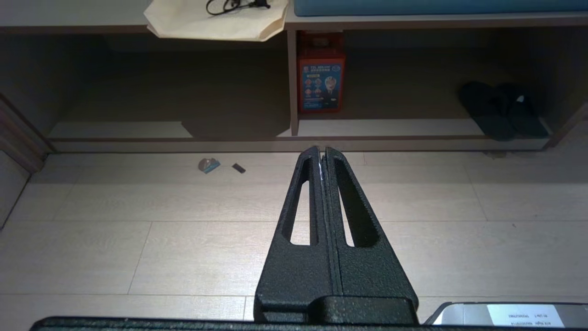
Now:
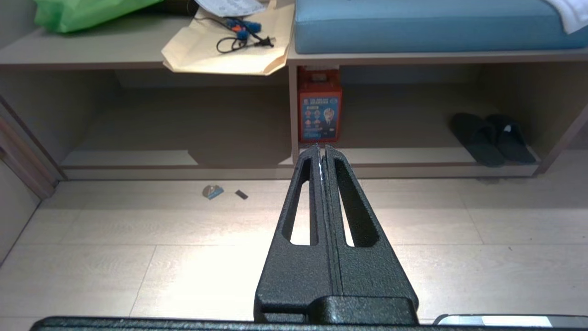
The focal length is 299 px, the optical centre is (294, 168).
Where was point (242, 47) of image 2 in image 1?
[235, 8]
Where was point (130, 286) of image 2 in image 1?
[127, 263]
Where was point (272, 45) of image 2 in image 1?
[268, 6]
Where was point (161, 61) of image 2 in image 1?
[145, 25]
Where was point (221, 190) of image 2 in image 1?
[218, 163]
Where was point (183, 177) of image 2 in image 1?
[178, 150]
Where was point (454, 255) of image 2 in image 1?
[456, 232]
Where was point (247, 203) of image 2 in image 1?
[245, 177]
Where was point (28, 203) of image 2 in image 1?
[17, 178]
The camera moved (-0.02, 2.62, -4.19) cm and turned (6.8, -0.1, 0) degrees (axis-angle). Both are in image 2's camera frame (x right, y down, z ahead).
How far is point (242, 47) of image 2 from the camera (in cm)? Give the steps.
In image 1: (235, 8)
Lens distortion: small
With the camera's turn undone = (235, 8) rotated by (-6.8, 0.1, 0) degrees = (239, 51)
Shift in y = 51 − 47 = 4 px, too small to triangulate
Depth ≈ 76.3 cm
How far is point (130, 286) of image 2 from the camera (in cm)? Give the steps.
In image 1: (127, 263)
Lens distortion: small
With the camera's turn undone = (127, 263) rotated by (-6.8, 0.1, 0) degrees = (120, 304)
Shift in y = 304 − 286 = 18 px
Pixels from centre = 304 − 168 = 136 px
Depth = (focal length × move down − pixels from centre × move ahead) ÷ shift = (299 × 2.62 − 136 × (-4.19)) ÷ 18 = (783.38 − (-569.84)) ÷ 18 = 1353.22 ÷ 18 = 75.2 cm
